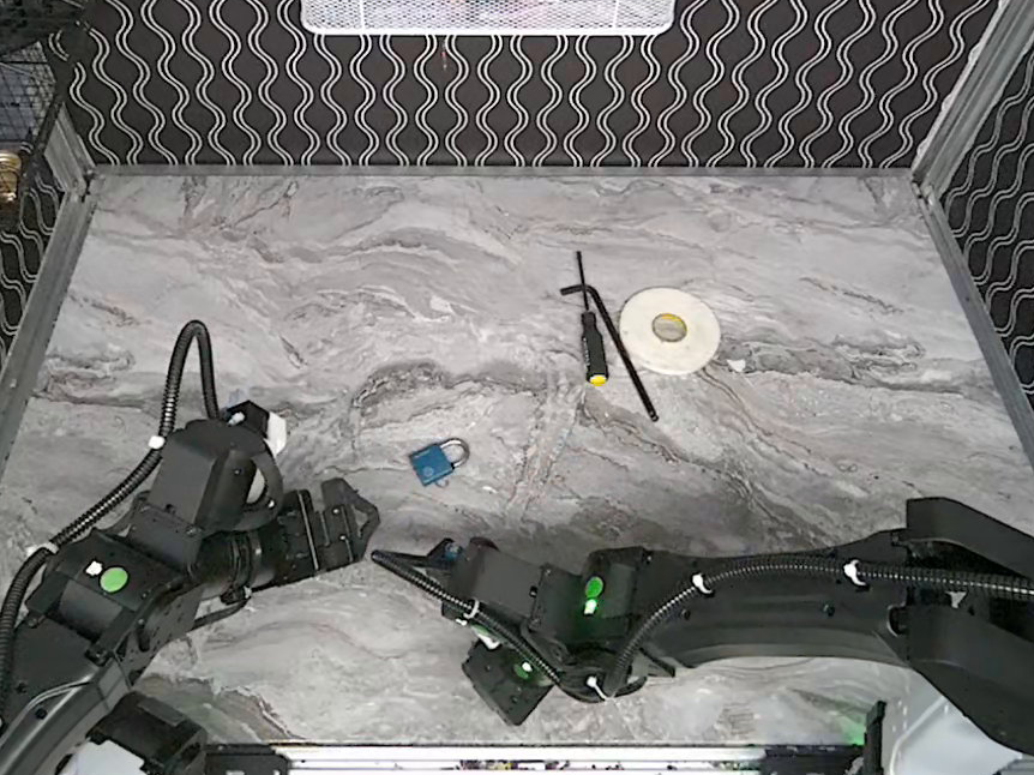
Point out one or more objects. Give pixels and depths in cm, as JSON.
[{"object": "black hex key", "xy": [588, 288], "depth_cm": 109.5}, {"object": "brass padlock in basket", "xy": [4, 162], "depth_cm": 82.6}, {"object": "white tape roll", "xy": [673, 332], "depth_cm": 106.0}, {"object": "black yellow screwdriver", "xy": [591, 354], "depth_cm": 101.4}]
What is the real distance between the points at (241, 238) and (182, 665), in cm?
52.0
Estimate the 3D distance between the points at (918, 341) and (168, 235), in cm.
93.1
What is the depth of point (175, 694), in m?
0.815
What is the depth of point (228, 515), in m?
0.613
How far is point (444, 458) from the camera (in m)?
0.947
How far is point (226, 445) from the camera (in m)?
0.609
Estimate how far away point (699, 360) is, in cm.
102.7
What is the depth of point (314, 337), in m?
1.059
